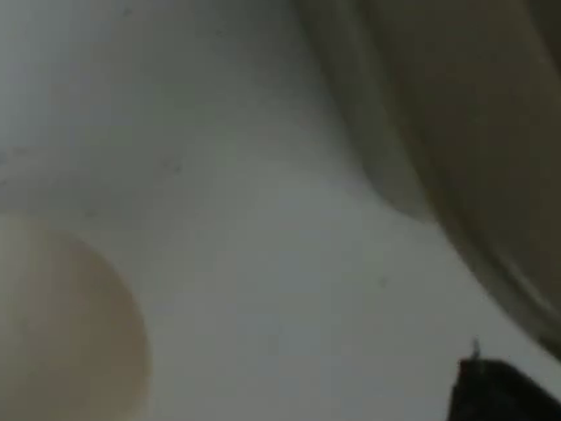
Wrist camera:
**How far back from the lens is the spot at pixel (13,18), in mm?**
Around 188 millimetres.

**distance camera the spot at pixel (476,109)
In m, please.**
Maybe 0.110 metres.

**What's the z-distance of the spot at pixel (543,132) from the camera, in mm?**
It's about 111 millimetres away.

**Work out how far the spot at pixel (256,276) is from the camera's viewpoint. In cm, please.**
Roughly 18.9 centimetres.

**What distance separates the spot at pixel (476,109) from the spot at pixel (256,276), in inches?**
They're about 3.3 inches apart.

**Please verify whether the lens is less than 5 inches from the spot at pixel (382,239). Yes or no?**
no

